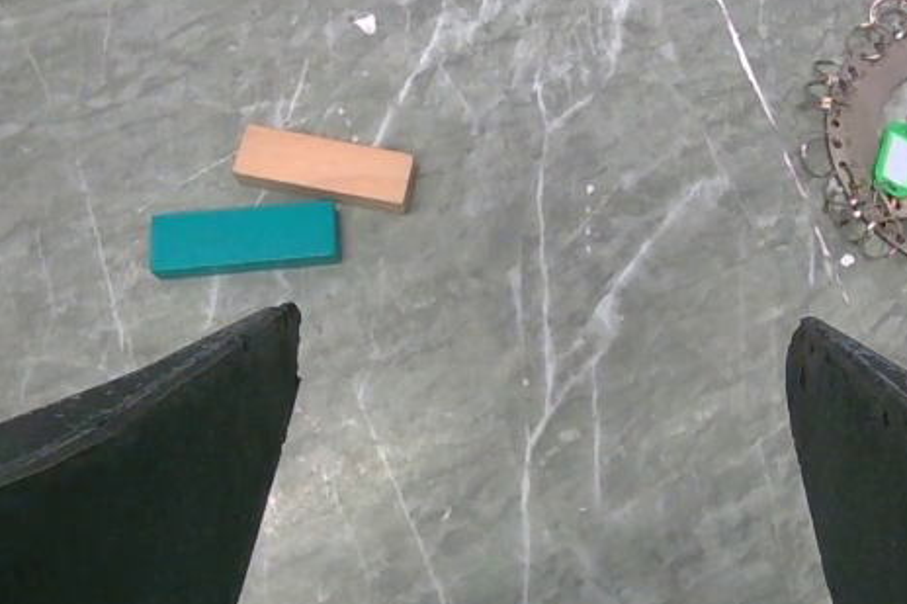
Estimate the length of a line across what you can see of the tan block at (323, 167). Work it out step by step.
Real size ≈ 7.9 cm
Edges: (235, 151), (414, 184)
Size in the image = √((414 - 235)² + (184 - 151)²) = 182 px
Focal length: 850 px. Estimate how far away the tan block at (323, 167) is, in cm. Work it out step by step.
Distance = focal length · real size / size in the image = 850 · 7.9 / 182 = 36.9 cm
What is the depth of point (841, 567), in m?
0.12
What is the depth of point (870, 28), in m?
0.45
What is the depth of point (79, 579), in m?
0.08
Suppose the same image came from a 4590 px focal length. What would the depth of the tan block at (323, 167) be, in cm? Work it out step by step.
Distance = focal length · real size / size in the image = 4590 · 7.9 / 182 = 199.2 cm
